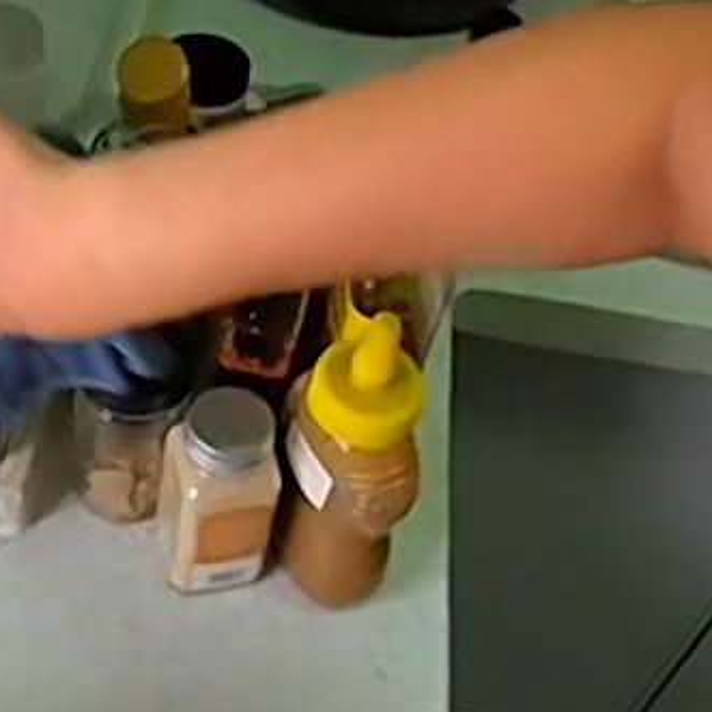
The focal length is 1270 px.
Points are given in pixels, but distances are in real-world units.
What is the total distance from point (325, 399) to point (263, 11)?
516mm

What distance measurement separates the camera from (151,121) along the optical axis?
22.42 inches

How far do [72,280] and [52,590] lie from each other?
28.9cm

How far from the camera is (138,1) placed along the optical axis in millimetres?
972

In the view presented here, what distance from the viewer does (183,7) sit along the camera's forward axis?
101.2 centimetres

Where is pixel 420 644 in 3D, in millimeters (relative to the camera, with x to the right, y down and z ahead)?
(32, 148, 677)

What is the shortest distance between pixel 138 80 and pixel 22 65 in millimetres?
249

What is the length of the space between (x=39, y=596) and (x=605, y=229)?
0.395 meters

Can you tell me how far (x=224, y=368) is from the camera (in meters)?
0.636

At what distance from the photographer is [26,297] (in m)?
0.428

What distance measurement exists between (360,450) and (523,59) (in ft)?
0.847

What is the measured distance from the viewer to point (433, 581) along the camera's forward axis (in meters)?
0.699

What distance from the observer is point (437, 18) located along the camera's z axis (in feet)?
3.150

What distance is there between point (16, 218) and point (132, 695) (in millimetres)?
292

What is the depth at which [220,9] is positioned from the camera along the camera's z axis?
1005 mm

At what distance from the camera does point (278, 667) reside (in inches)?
25.84

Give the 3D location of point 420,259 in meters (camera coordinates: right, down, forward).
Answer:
(0.020, -0.030, 0.398)

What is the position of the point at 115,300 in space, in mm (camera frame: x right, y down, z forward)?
(-81, -19, 418)
